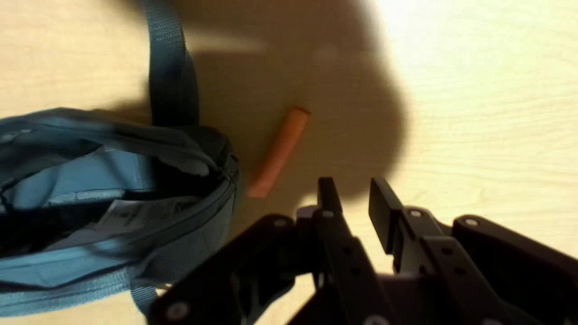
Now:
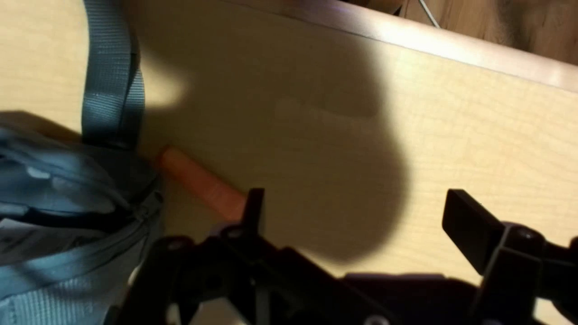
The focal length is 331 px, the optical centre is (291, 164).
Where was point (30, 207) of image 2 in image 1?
[125, 190]
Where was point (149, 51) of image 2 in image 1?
[191, 30]
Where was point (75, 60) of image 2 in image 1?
[129, 53]
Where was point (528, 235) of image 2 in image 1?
on the gripper
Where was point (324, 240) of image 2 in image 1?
[380, 173]
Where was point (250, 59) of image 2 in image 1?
[283, 16]
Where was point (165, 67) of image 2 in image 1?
[208, 42]
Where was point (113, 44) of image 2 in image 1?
[160, 30]
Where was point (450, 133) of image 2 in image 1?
[490, 46]
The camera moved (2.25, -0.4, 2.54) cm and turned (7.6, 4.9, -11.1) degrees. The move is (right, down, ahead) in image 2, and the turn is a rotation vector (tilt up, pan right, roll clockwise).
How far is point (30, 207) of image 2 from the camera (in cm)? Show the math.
In image 1: (125, 190)
Lens distortion: small
Corrected for the turn = (125, 190) rotated by (-7.6, -4.9, 11.1) degrees = (79, 199)
Shift in x = 79 - 30 = 49 px
Pixels from centre = 79 - 291 = -212 px
Depth = (focal length * move right - pixels from centre * move ahead) / shift = (331 * 2.25 - (-212) * 2.54) / 49 = (744.75 - (-538.48)) / 49 = 1283.23 / 49 = 26.2 cm
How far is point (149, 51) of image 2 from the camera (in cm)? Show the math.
In image 1: (191, 30)
Lens distortion: small
Corrected for the turn = (191, 30) rotated by (-7.6, -4.9, 11.1) degrees = (188, 57)
Shift in x = 188 - 149 = 39 px
Pixels from centre = 188 - 291 = -103 px
Depth = (focal length * move right - pixels from centre * move ahead) / shift = (331 * 2.25 - (-103) * 2.54) / 39 = (744.75 - (-261.62)) / 39 = 1006.37 / 39 = 25.8 cm
